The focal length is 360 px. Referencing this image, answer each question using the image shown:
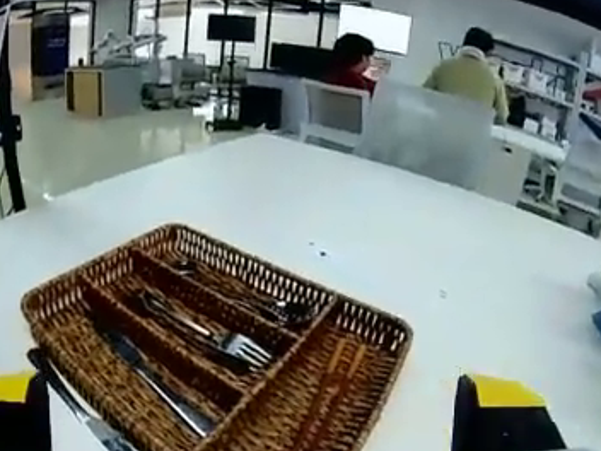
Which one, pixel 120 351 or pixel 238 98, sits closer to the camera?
pixel 120 351

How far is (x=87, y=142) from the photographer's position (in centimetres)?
351.9

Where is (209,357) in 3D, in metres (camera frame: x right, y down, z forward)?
(-0.090, 0.136, 0.342)

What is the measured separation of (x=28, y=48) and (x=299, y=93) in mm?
4812

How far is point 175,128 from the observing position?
428.0 centimetres

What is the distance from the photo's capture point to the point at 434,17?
15.058ft

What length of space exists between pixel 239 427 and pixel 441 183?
91.0 cm

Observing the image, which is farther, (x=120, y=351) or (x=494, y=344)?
(x=494, y=344)

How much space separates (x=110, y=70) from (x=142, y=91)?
33.21 inches

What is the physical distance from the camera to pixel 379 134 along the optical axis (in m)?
1.202

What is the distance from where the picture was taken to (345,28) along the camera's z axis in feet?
9.137

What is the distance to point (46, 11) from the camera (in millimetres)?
4226

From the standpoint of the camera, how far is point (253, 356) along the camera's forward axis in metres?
0.343

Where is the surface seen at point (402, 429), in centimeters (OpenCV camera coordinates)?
(10.4, 19.5, 29.8)

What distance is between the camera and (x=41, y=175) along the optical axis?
8.657 feet

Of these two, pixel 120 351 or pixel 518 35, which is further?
pixel 518 35

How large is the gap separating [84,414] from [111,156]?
3527 mm
